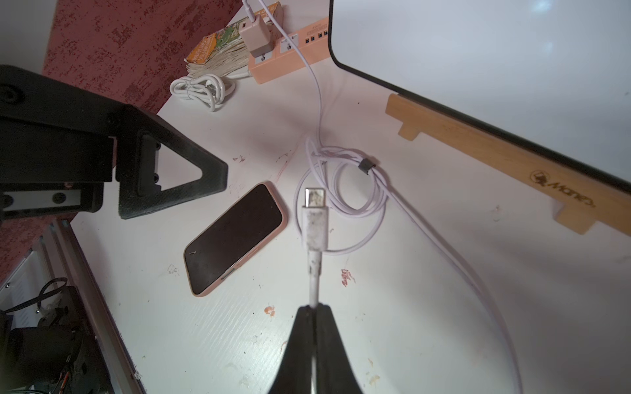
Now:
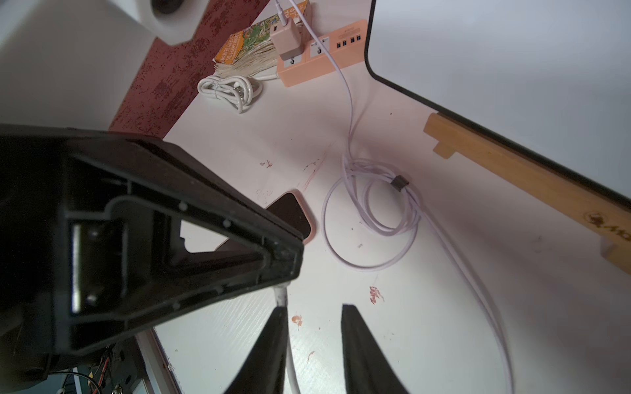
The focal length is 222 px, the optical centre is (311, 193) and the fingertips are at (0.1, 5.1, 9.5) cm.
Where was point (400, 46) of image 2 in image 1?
[358, 32]
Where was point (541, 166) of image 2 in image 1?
[490, 134]
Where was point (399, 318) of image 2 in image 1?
[370, 297]
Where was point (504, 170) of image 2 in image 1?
[458, 141]
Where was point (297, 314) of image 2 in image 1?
[270, 305]
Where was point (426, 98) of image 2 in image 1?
[385, 81]
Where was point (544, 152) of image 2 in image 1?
[491, 122]
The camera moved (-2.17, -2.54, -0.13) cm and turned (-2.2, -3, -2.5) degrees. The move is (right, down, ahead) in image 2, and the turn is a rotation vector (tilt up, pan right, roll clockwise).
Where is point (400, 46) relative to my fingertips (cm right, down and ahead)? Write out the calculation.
In image 1: (358, 32)
Lens distortion: small
Without the rotation = (358, 32) rotated by (2.2, 3, 2.5) degrees = (379, 19)
Shift in y = 19 - 46 = -27 px
Pixels from centre = 19 - 193 = -174 px
Depth = (focal length × move down - pixels from centre × move ahead) / shift = (222 × (-2.54) - (-174) × (-0.13)) / (-27) = (-563.88 - 22.62) / (-27) = -586.5 / (-27) = 21.7 cm
Right of the camera ≈ 8.7 cm
Down from the camera ≈ -13.5 cm
Offset = (right, down, depth) - fingertips = (8.7, -13.5, 21.7) - (0.1, 5.1, 9.5) = (8.6, -18.6, 12.2) cm
Between the fingers? no
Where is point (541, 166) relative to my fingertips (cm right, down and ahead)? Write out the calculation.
In image 1: (490, 134)
Lens distortion: small, but non-square pixels can throw off triangulation
Depth ≈ 17.0 cm
Right of the camera ≈ 17.8 cm
Down from the camera ≈ -1.9 cm
Offset = (right, down, depth) - fingertips = (17.8, -1.9, 17.0) - (0.1, 5.1, 9.5) = (17.7, -7.0, 7.5) cm
Between the fingers? no
